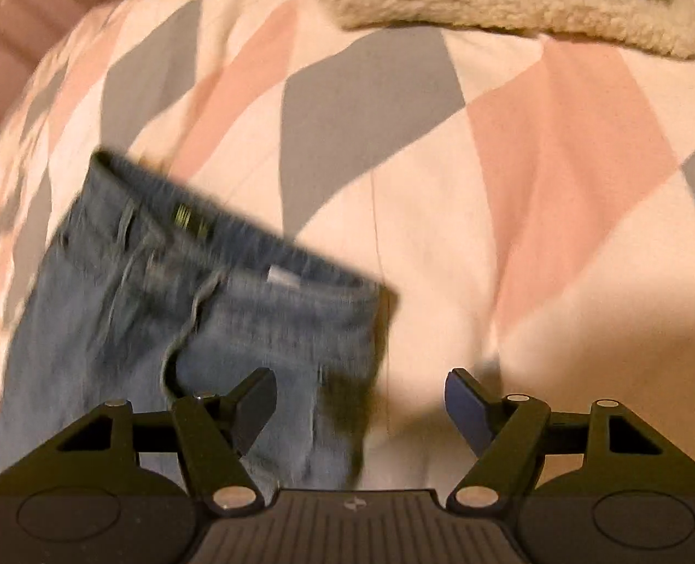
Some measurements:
the quilt located at 525,187 z distance from camera - 20 centimeters
the spot at 219,459 camera distance - 7 centimeters
spatial distance the quilt located at 525,187 to the spot at 595,254 - 5 centimeters
dist the spot at 311,207 to the spot at 219,459 - 20 centimeters
the spot at 657,143 depth (from camera) - 16 centimeters
estimated depth of the spot at 480,161 - 21 centimeters
the spot at 311,207 farther than the spot at 589,391 by - 10 centimeters
